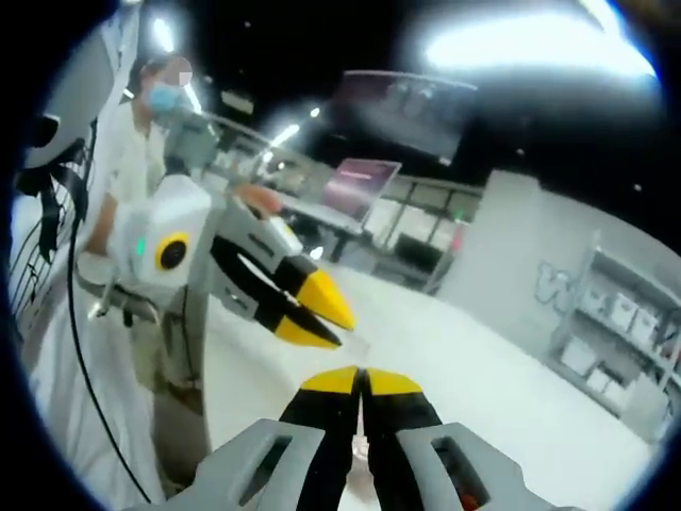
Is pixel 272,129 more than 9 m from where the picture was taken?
No.
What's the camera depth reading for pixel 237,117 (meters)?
3.16 m.
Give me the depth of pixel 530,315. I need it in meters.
2.03 m.
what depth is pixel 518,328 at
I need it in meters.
2.09 m.
